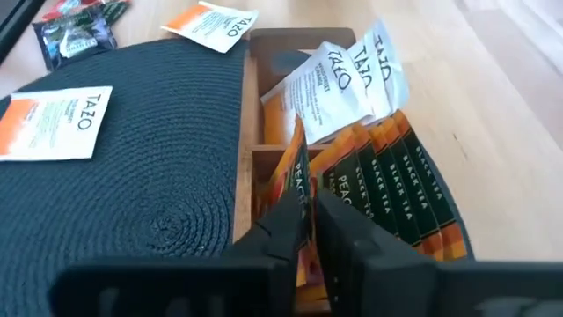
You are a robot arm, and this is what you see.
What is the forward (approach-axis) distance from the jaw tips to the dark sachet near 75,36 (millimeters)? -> 213
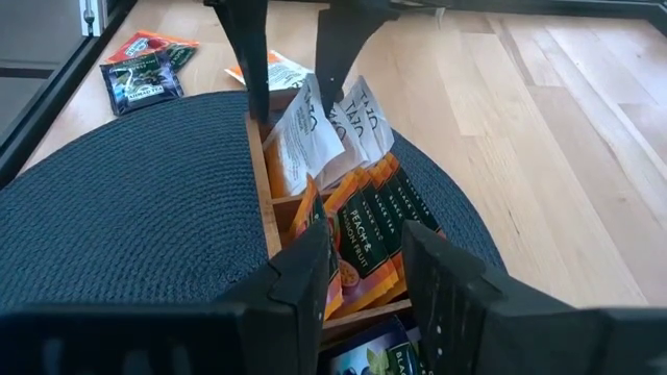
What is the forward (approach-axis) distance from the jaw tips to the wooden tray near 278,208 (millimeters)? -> 95
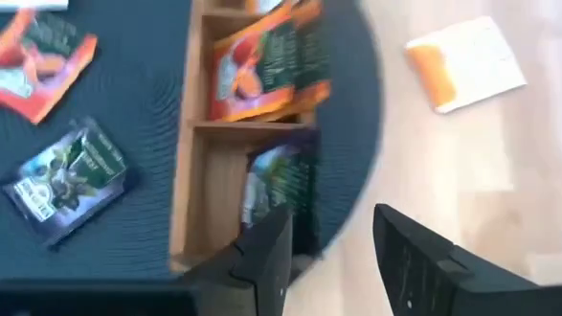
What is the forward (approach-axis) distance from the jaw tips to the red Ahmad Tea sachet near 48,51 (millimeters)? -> 153
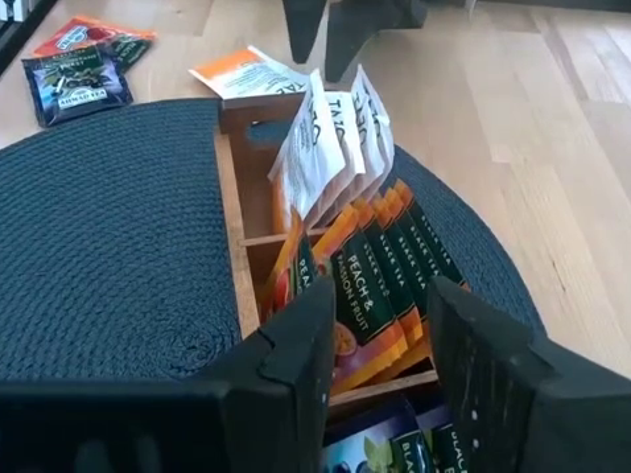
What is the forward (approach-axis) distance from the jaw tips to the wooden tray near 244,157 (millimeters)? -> 153
